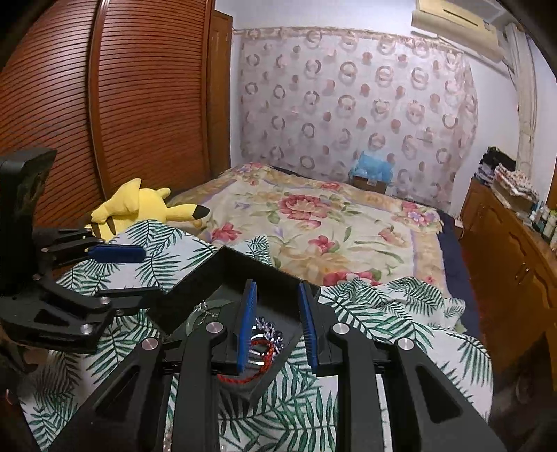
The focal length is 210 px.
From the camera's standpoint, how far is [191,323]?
0.701 ft

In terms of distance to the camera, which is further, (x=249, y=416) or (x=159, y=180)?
(x=159, y=180)

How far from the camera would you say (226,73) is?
171.0 cm

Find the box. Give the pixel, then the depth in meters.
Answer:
[195, 285], 0.227 meters

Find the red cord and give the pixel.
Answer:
[264, 348]

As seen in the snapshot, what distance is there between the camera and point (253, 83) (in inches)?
69.79

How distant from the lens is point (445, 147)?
1.307m

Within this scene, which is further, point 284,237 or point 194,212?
point 284,237

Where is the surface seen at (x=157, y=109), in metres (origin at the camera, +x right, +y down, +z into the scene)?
(-0.600, -0.631, 0.814)

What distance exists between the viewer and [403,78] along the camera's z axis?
1.204 meters

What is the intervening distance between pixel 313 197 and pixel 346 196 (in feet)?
0.647

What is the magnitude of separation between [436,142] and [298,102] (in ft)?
4.290

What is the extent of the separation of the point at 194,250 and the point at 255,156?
2.099 metres

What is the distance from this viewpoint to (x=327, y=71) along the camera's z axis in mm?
1458

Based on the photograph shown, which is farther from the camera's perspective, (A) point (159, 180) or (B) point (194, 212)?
(A) point (159, 180)

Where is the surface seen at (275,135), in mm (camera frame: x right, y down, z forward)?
(-12, -1003, 1996)

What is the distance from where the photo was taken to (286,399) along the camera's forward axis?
160 mm

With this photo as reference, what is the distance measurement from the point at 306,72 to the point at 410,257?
177.6cm

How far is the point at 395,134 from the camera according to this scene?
152.0 cm
